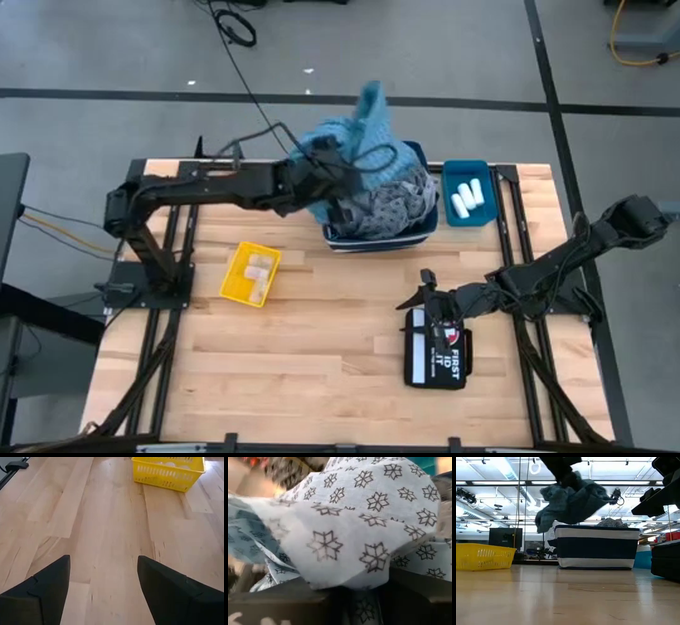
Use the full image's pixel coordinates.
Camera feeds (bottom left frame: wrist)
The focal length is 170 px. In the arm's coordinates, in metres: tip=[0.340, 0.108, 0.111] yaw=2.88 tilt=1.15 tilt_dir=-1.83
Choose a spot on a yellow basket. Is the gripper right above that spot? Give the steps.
Yellow basket: at (167, 467)
Where the gripper would land: (100, 624)
Error right in the image: about 0.153 m
Error up in the image: about 0.288 m
Image right, in the arm's axes = (cos(yaw), sin(yaw)) = (cos(2.88), sin(2.88)) = (-0.966, 0.259)
Image up, in the arm's axes = (-sin(yaw), cos(yaw)) = (-0.259, -0.966)
Move = error right * image right + error up * image up = 0.153 * (-0.966, 0.259) + 0.288 * (-0.259, -0.966) = (-0.222, -0.239) m
Target = tip + move = (0.340, 0.108) + (-0.222, -0.239) = (0.118, -0.131) m
Distance to move = sqrt((-0.222)^2 + (-0.239)^2) = 0.326 m
Lined up (within 0.02 m)? 0.326 >= 0.02, so no
